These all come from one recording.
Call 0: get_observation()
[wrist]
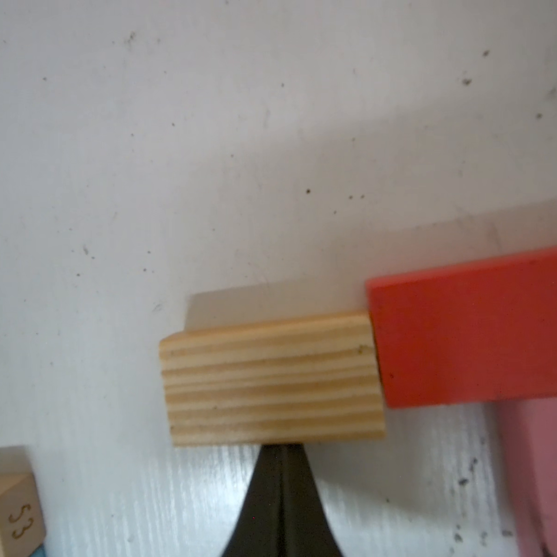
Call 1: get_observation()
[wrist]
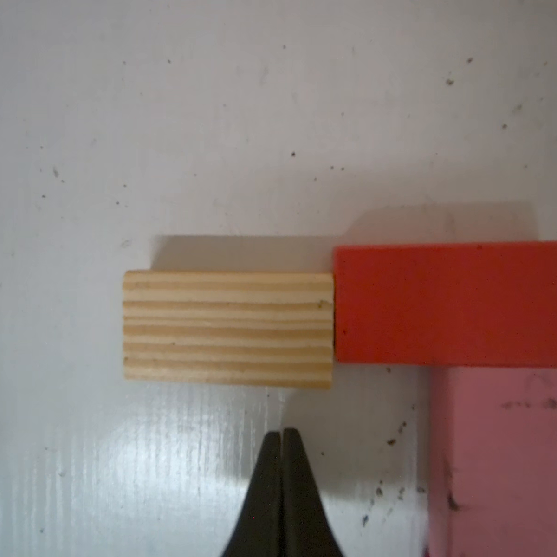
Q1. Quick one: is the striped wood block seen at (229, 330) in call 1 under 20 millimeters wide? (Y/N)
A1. N

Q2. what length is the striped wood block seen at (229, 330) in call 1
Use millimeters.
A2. 62 millimeters

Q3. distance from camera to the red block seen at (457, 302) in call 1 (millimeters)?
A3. 86 millimeters

